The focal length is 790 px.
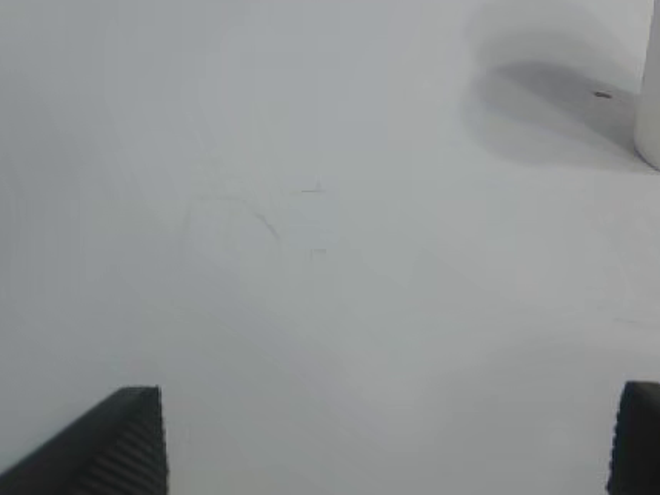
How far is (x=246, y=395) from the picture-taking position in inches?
15.09

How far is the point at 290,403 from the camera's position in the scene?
1.240 feet

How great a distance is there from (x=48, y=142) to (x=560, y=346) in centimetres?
33.0

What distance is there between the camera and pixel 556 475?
0.34 metres

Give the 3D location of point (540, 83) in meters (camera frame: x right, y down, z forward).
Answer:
(0.134, -0.105, 0.499)

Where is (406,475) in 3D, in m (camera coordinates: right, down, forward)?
(0.034, 0.102, 0.351)

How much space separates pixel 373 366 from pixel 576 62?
0.843 ft

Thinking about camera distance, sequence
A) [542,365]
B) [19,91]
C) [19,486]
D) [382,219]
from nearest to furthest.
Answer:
[19,486] → [542,365] → [382,219] → [19,91]

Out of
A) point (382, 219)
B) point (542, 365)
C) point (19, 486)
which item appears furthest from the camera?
point (382, 219)

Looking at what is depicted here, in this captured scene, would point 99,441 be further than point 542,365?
No

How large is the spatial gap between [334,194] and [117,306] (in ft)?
0.43

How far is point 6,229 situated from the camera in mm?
463

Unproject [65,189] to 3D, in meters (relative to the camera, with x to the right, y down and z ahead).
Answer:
(-0.153, -0.034, 0.479)

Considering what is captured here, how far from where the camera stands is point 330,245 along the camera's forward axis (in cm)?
43.6

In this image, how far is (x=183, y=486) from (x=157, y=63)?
0.30 metres

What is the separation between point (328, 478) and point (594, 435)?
0.400ft

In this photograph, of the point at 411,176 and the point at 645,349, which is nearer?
the point at 645,349

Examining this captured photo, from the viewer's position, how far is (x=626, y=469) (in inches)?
4.47

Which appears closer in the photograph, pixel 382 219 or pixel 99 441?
pixel 99 441

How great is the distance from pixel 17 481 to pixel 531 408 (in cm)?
30.4

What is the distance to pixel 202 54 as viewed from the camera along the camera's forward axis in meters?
0.54

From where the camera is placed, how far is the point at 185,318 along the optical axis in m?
0.41

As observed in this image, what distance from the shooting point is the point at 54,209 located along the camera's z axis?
47.0cm
